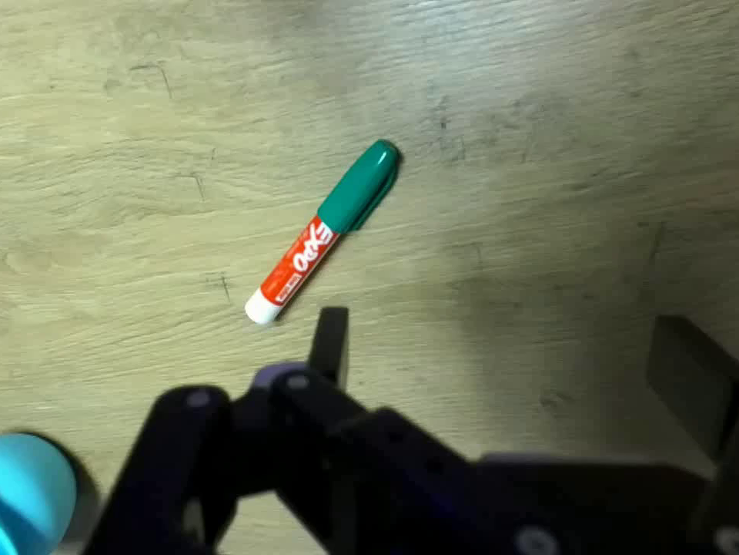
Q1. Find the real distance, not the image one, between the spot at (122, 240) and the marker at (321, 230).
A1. approx 5.5 inches

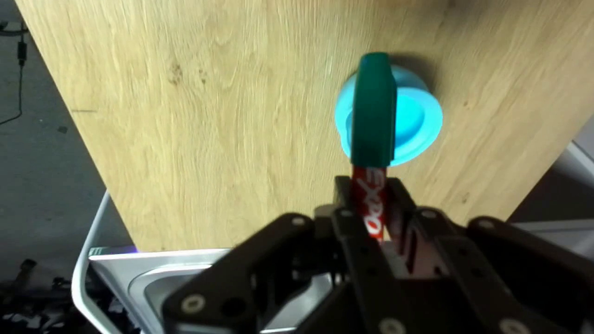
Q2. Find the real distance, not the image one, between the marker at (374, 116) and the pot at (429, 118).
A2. approx 8.0 inches

